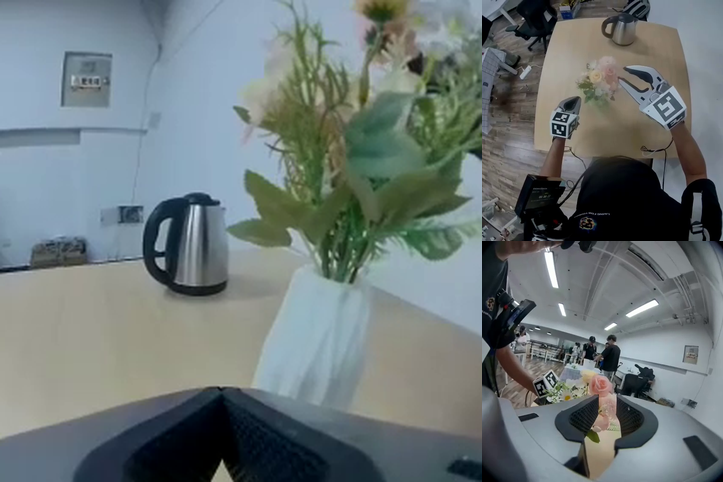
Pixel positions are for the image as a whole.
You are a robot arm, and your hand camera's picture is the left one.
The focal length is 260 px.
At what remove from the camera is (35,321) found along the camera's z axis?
0.369 metres

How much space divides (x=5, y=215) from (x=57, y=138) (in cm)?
90.2

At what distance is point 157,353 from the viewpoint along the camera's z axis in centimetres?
34.8

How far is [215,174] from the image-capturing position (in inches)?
57.14

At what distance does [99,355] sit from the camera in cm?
32.1

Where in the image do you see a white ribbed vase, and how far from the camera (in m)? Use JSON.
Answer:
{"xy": [321, 329], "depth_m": 0.121}

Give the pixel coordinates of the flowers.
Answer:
[371, 159]

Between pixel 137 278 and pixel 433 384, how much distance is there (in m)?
0.652

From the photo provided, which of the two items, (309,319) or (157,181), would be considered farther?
(157,181)

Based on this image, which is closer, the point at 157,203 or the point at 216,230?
the point at 216,230

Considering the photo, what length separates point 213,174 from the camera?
4.828 ft

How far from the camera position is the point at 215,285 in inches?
22.42

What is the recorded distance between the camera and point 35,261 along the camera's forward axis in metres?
1.915

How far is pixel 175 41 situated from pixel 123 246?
2.013 m

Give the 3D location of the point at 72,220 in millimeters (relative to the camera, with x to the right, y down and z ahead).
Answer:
(-1666, -237, 2252)

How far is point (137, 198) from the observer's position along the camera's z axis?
8.257ft

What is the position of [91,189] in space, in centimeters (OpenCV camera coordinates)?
(-145.6, -53.3, 227.5)

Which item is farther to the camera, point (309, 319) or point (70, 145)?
point (70, 145)

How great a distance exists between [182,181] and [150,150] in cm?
87.3
